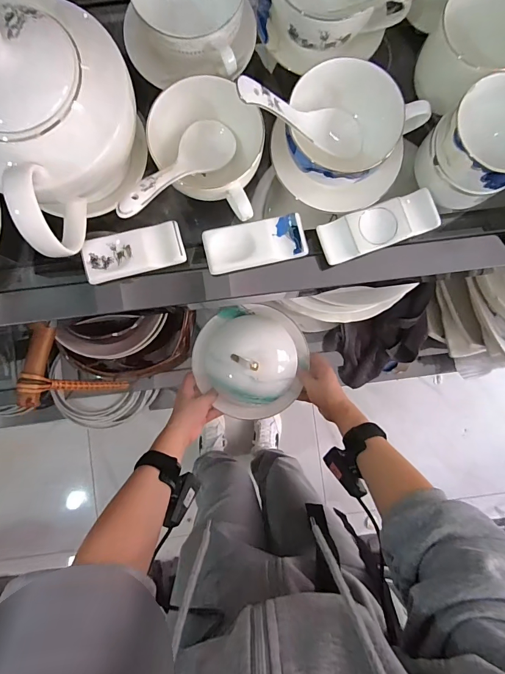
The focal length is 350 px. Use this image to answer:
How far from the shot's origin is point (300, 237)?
303 millimetres

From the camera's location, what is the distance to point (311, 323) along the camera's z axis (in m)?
0.629

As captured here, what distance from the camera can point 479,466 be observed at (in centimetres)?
124.4

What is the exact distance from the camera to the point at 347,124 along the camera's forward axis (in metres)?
0.292

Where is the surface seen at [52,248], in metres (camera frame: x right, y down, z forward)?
(-0.131, -0.058, 0.231)

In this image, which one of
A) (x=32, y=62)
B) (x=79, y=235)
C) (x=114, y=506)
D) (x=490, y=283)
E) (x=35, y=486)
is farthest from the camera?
(x=35, y=486)

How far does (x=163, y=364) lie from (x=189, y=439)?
150 millimetres

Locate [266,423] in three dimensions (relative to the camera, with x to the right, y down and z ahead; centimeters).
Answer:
(4.8, 29.3, 118.5)

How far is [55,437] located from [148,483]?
135.9cm

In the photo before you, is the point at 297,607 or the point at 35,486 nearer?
the point at 297,607

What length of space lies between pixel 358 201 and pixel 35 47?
0.247 meters

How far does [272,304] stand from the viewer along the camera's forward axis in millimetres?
607

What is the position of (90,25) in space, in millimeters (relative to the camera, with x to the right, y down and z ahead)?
(-106, -205, 231)

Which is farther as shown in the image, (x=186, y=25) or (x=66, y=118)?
(x=186, y=25)

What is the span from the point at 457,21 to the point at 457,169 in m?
0.126

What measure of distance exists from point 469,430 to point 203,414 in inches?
43.55

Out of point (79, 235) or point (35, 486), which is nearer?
point (79, 235)

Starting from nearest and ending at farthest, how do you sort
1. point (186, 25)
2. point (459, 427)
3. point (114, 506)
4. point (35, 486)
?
1. point (186, 25)
2. point (114, 506)
3. point (459, 427)
4. point (35, 486)

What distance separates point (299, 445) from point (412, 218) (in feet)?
4.082

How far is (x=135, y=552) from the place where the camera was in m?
0.375

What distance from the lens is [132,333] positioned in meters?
0.541

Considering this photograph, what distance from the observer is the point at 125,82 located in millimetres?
231

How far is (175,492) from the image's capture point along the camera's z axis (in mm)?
473
